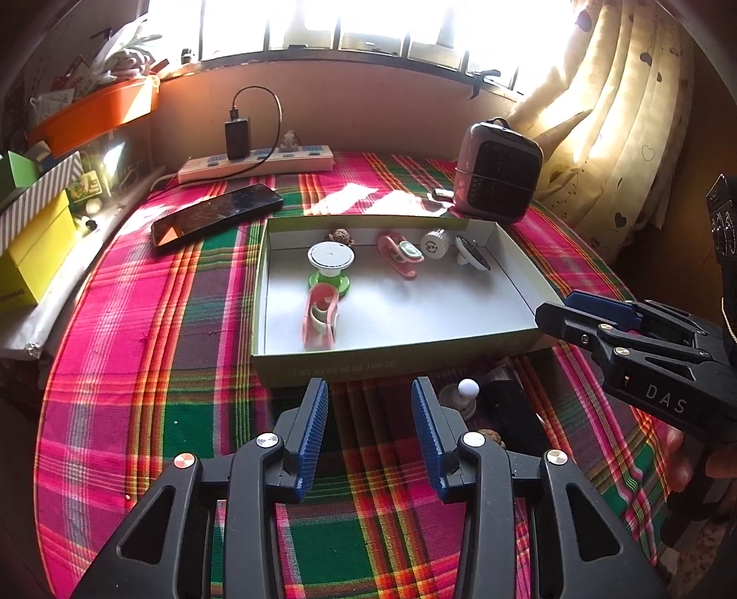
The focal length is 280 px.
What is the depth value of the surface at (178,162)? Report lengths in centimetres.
It's 44.2 centimetres away.
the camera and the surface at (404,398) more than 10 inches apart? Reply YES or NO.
NO.
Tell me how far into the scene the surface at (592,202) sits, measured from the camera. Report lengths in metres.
The camera is 0.563 metres from the surface at (592,202).
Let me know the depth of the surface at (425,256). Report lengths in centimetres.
Estimated at 27.3 centimetres.
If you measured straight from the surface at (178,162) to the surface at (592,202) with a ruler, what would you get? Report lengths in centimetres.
I'd say 103.8 centimetres.
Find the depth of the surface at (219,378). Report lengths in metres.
Maybe 0.163 metres.
